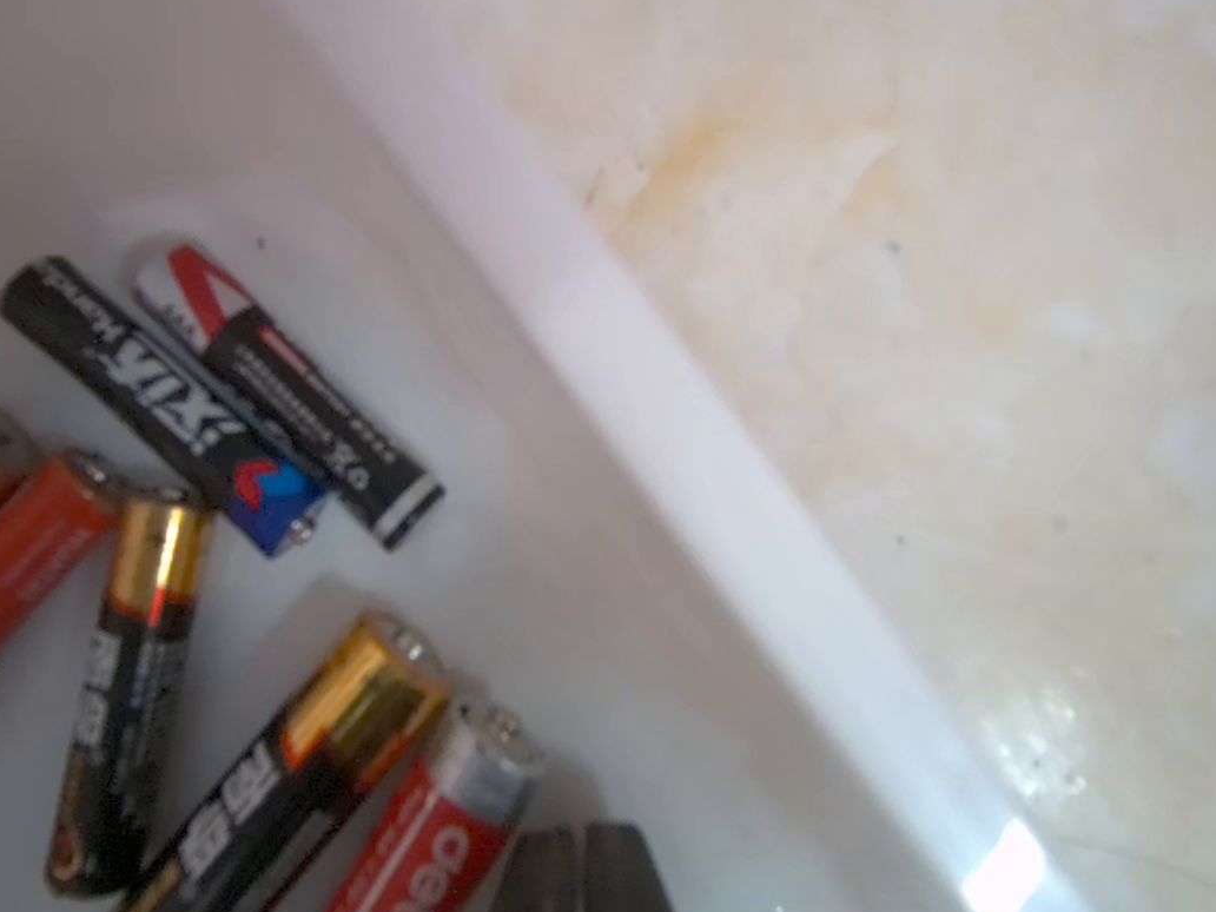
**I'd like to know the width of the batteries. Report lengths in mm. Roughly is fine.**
11 mm.

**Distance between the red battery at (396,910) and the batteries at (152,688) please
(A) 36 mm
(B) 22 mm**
A

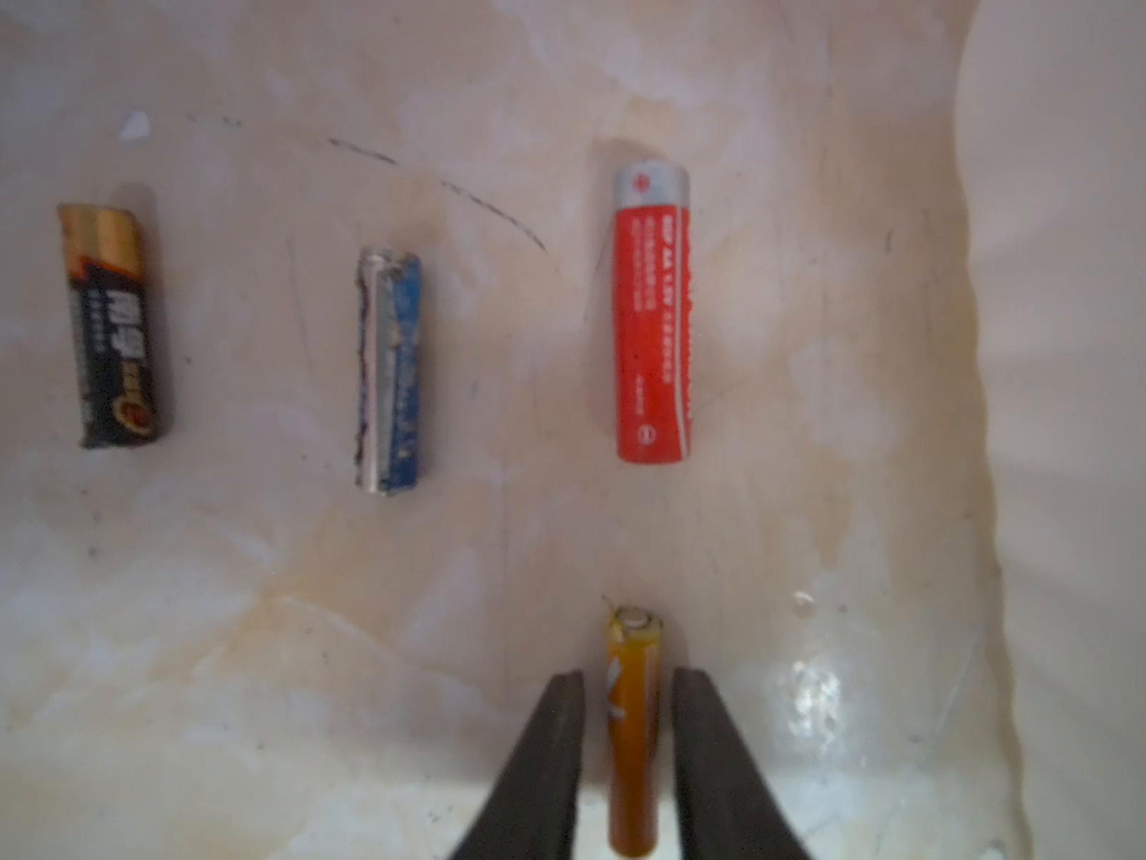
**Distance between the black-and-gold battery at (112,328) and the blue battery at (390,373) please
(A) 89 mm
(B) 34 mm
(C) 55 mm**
C

